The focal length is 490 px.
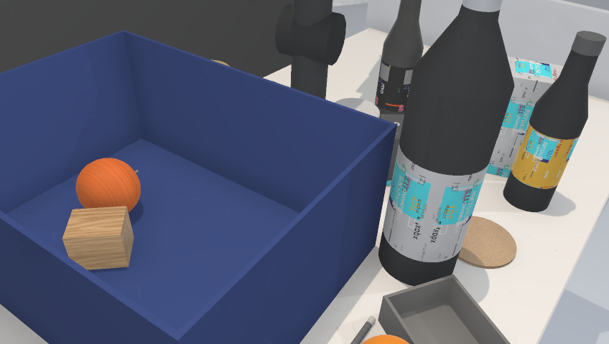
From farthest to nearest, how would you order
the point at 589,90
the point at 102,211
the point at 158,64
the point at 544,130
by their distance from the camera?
the point at 589,90, the point at 158,64, the point at 544,130, the point at 102,211

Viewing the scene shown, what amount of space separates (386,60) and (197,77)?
0.289 metres

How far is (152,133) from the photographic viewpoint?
72.7 centimetres

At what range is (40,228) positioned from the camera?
581 millimetres

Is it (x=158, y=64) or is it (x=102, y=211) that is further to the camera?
(x=158, y=64)

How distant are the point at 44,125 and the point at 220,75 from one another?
0.743 ft

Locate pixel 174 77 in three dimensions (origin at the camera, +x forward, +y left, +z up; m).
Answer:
(0.635, 0.169, 0.124)

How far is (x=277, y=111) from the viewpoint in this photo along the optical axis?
1.841ft

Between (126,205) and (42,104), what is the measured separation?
16.2 cm

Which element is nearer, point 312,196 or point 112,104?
point 312,196

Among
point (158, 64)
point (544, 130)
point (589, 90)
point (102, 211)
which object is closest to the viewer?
point (102, 211)

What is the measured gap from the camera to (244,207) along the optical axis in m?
0.627

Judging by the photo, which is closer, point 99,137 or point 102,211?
point 102,211

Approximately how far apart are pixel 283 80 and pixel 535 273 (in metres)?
0.560

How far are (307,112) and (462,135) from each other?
18.1 cm

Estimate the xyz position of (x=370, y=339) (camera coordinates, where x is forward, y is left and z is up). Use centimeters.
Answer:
(42.4, -5.8, -14.6)

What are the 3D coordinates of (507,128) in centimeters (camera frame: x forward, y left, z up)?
(66.6, -27.7, 5.9)

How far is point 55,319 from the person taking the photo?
0.405m

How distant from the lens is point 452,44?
1.313ft

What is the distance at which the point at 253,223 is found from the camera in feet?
1.982

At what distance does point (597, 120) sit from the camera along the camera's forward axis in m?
0.856

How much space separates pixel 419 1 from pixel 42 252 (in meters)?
0.571

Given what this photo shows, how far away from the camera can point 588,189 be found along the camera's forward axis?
0.694 m
